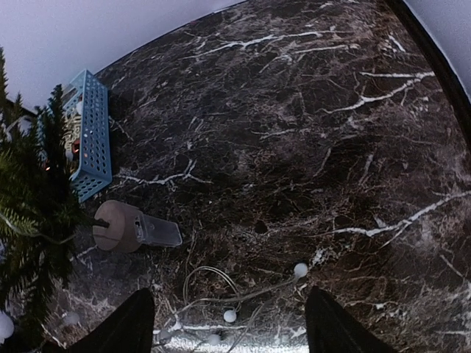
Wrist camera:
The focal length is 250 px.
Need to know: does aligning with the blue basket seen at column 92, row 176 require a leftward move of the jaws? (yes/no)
Yes.

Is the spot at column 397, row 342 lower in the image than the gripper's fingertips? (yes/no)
Yes.

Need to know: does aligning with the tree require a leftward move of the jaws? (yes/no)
Yes.

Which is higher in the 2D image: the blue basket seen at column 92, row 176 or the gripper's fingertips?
The blue basket seen at column 92, row 176.

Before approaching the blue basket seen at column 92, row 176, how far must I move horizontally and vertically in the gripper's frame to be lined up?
Left 23.4 centimeters, then down 7.9 centimeters.

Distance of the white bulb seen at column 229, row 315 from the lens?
Roughly 27.9 centimeters.

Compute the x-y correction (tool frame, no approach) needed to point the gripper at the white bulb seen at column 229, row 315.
Right 0.1 centimeters, then down 18.8 centimeters.

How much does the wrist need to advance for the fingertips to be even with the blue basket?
Roughly 28.6 centimeters.

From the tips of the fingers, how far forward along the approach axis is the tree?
Roughly 5.9 centimeters.

